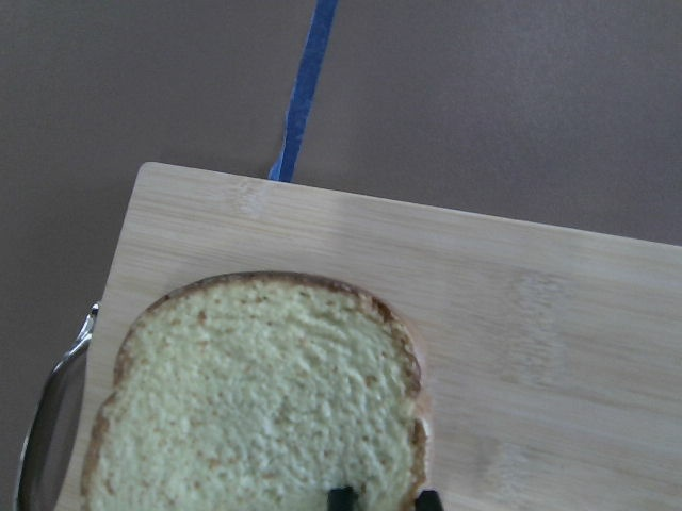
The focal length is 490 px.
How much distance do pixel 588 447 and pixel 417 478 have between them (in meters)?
0.06

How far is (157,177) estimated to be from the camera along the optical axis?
206mm

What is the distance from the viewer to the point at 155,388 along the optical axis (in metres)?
0.16

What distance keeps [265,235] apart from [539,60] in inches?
5.20

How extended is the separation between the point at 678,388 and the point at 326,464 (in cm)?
11.9

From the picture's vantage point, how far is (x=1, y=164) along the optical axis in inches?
9.48

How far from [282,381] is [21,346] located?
0.14 meters

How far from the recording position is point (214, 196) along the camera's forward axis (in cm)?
20.1

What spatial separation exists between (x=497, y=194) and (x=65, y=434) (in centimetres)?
20.7

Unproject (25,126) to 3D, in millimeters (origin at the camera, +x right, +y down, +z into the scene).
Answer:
(-156, -63, 242)

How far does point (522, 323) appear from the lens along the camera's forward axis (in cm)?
17.3

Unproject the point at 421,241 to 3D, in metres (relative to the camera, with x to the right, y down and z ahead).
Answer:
(0.030, -0.005, 0.184)

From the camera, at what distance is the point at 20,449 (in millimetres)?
213

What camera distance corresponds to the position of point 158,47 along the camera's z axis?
0.771ft

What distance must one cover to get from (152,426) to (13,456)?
10.1 cm

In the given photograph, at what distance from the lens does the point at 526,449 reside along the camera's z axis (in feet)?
0.55

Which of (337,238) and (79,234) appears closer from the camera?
(337,238)

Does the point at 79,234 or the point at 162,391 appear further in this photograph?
the point at 79,234

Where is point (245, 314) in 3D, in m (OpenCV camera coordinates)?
(-0.032, 0.020, 0.164)

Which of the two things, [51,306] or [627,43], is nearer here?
[627,43]

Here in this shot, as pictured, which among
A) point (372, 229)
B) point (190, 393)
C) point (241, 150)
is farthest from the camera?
point (241, 150)

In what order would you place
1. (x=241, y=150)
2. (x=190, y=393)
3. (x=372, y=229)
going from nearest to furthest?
1. (x=190, y=393)
2. (x=372, y=229)
3. (x=241, y=150)

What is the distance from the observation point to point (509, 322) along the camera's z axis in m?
0.17
